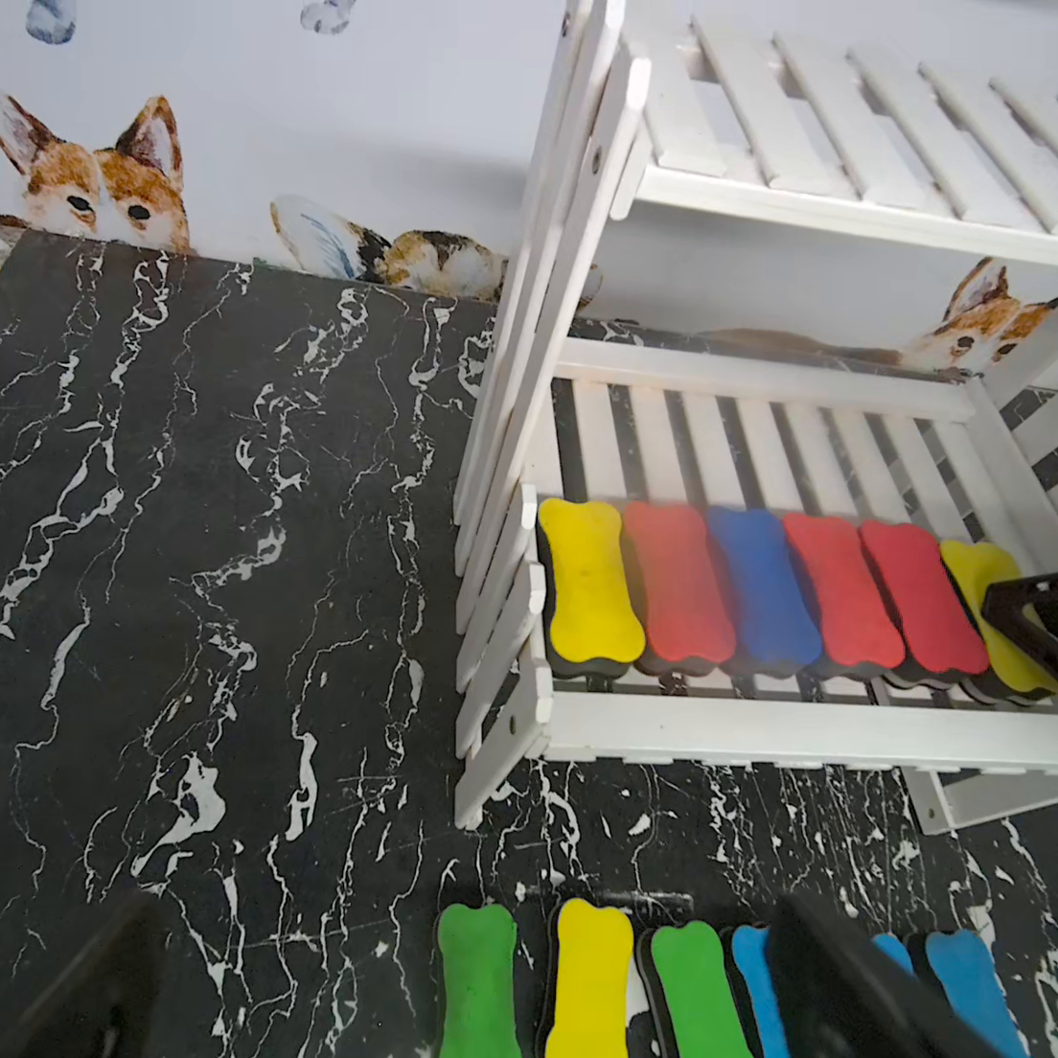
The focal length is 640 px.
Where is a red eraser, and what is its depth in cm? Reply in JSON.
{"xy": [862, 639], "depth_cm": 25.9}
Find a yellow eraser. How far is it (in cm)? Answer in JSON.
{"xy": [587, 1046], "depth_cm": 29.3}
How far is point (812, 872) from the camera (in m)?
0.365
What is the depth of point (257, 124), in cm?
49.2
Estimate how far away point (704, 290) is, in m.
0.590
